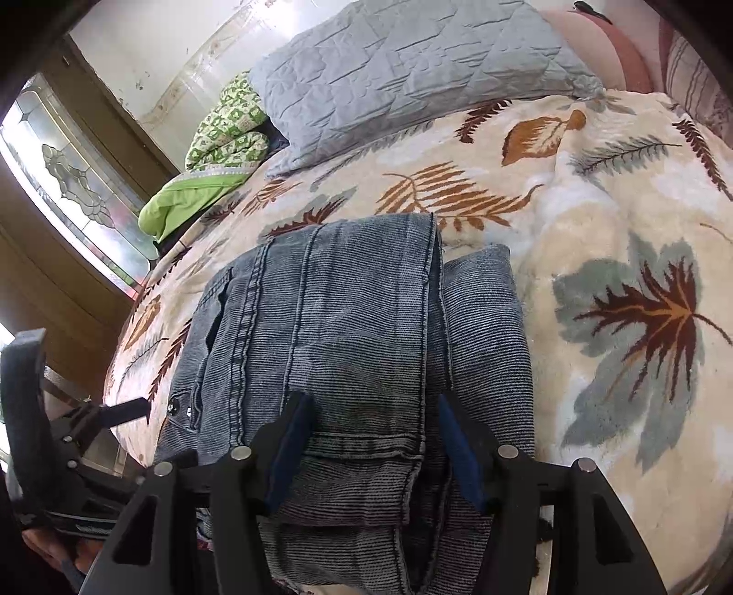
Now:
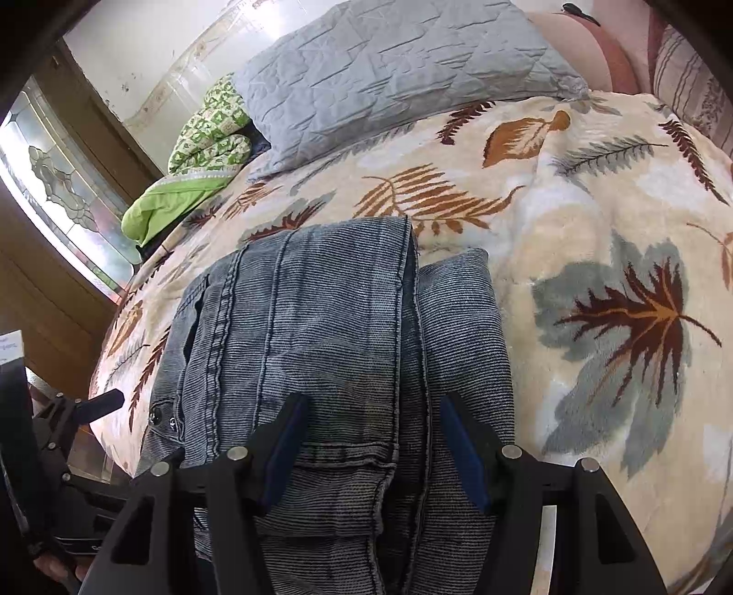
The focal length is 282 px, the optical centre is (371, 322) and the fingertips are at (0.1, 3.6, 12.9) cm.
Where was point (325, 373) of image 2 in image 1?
[353, 364]
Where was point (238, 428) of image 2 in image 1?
[265, 418]
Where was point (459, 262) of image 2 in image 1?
[482, 257]
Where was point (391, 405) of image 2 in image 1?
[417, 397]
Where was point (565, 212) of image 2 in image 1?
[584, 210]
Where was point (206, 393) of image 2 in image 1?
[230, 382]
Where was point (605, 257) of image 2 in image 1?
[622, 255]
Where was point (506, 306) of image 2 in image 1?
[528, 301]
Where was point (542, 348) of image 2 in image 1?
[562, 342]
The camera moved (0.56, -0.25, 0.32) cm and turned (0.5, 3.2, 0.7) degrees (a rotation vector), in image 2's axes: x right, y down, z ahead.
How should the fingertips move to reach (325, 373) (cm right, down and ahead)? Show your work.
Same point in image 1: (353, 364)
Lens distortion: small
Without the rotation = (353, 364) rotated by (-0.5, -3.2, -0.7) degrees = (338, 367)
Shift in x = 338 - 325 = 13 px
Pixels from centre = 338 - 371 = -33 px
Depth = (focal length * move right - pixels from centre * move ahead) / shift = (282 * 0.56 - (-33) * 0.32) / 13 = (157.92 - (-10.56)) / 13 = 168.48 / 13 = 13.0 cm
Right of the camera = (x - centre x) * depth / focal length = (325 - 371) * 13.0 / 282 = -2.1 cm
Down from the camera = (y - centre y) * depth / focal length = (373 - 322) * 13.0 / 282 = 2.4 cm
From the fingertips = (right, down, depth) - fingertips = (-2.1, 2.4, 13.0) - (0.1, 3.6, 12.9) = (-2.2, -1.2, 0.1) cm
Would the fingertips close on that exact spot? maybe
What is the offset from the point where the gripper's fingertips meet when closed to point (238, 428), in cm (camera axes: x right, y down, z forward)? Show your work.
Same point in image 1: (265, 418)
Lens distortion: too large to triangulate
Estimated depth ~ 12.0 cm
Right of the camera ~ -6.5 cm
Down from the camera ~ 5.2 cm
From the fingertips = (right, down, depth) - fingertips = (-6.5, 5.2, 12.0) - (0.1, 3.6, 12.9) = (-6.6, 1.6, -0.9) cm
Would the fingertips close on that exact spot? no
